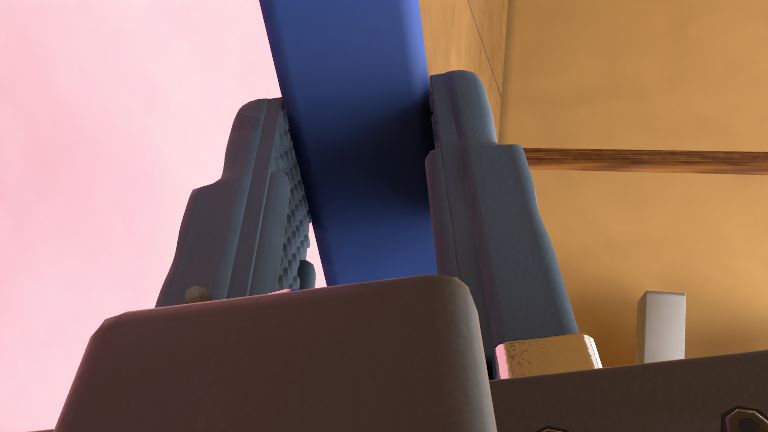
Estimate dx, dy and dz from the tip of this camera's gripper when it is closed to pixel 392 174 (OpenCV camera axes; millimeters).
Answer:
(5, 8, -7)

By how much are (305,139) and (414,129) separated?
22 millimetres

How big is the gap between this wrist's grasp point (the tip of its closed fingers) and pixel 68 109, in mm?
154

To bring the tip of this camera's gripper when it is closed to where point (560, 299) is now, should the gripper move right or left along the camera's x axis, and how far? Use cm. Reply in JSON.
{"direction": "right", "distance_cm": 2.7}

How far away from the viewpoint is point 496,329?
0.300ft

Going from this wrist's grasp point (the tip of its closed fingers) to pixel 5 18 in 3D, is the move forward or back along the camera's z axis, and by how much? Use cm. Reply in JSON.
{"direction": "forward", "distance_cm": 7.3}

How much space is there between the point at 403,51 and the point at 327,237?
4.5 centimetres

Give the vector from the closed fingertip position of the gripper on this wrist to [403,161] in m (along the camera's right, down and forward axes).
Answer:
(0.008, 0.005, -0.008)

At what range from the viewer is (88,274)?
0.28m

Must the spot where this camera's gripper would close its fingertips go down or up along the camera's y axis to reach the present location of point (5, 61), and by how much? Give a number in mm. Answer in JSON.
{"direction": "up", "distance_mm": 33}

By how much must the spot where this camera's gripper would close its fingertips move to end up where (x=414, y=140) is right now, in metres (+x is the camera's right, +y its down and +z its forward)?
(0.010, 0.001, -0.011)

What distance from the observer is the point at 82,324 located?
276 millimetres

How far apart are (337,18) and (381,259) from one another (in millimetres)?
54

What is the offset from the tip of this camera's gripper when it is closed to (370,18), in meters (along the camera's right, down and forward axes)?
(0.001, -0.020, -0.023)

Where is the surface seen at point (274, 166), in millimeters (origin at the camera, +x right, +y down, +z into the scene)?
(-20, -9, 132)

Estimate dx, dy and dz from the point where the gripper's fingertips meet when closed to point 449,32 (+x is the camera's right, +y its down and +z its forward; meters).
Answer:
(0.171, -0.452, 1.679)

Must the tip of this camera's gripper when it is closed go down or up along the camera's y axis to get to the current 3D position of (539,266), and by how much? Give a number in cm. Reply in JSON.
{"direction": "down", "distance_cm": 2.4}

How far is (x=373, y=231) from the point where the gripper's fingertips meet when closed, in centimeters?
2.0

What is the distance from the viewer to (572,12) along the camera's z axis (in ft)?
9.18

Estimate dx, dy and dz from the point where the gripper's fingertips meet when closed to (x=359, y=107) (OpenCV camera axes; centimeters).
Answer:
(-0.1, -0.5, -1.4)
